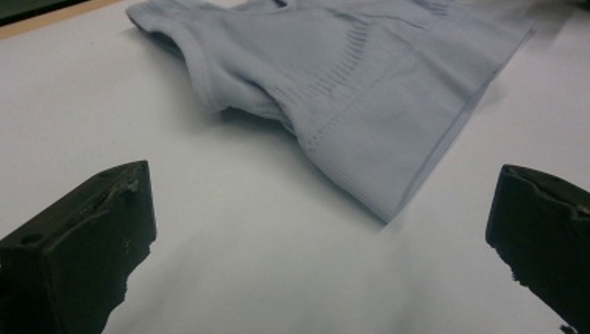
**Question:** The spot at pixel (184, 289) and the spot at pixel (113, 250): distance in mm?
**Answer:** 90

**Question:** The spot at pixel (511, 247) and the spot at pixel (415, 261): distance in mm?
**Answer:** 81

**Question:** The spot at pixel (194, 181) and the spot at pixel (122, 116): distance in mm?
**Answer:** 93

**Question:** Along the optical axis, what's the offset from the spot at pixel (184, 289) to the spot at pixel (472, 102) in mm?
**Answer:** 93

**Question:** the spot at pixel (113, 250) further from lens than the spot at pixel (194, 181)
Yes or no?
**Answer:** No.

